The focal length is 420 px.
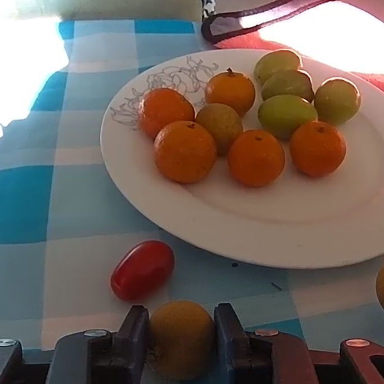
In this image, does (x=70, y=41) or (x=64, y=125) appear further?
(x=70, y=41)

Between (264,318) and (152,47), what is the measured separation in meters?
0.26

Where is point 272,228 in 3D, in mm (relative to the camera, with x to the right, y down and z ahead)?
(38, 17, 196)

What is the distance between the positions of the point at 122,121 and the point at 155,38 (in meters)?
0.14

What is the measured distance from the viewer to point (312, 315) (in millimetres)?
175

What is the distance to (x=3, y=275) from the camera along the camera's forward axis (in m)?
0.18

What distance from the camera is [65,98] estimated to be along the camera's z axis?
0.29 meters

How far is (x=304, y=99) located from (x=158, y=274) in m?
0.14

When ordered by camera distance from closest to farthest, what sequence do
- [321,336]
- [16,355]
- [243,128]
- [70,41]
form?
[16,355] < [321,336] < [243,128] < [70,41]

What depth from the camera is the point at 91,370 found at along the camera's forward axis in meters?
0.09

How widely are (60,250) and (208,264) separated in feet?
0.23

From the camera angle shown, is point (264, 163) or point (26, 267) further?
point (264, 163)

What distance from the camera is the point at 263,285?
7.30 inches

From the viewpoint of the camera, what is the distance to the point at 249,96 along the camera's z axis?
0.840ft

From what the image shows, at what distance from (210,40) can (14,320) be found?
0.899 ft

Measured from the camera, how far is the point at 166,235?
20.4 cm

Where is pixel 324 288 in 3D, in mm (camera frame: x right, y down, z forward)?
(61, 44, 184)

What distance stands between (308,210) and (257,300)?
0.06 m

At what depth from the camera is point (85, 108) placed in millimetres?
279

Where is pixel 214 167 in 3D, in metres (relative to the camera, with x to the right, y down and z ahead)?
(0.012, -0.014, 0.229)

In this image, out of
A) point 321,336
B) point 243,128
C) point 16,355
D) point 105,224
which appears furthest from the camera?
point 243,128

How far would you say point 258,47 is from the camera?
33.2 centimetres

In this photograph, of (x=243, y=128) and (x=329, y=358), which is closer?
(x=329, y=358)
